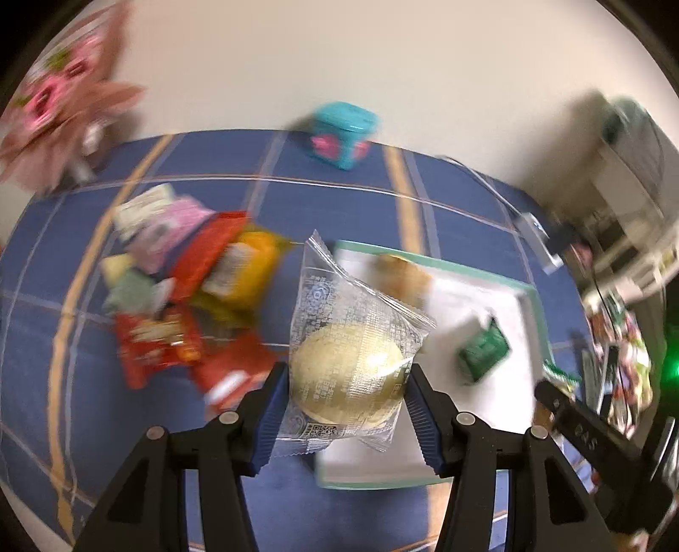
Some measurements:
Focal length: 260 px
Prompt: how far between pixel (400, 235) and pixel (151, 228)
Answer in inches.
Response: My estimate is 11.9 in.

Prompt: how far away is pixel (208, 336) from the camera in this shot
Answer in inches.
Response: Its depth is about 8.8 in.

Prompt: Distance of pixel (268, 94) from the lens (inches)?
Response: Roughly 12.9 in.

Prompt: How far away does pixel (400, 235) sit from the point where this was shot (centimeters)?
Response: That's 32.5 cm.

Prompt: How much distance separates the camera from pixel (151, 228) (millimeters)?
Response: Estimated at 219 mm.

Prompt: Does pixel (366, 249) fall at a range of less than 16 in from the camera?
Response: Yes

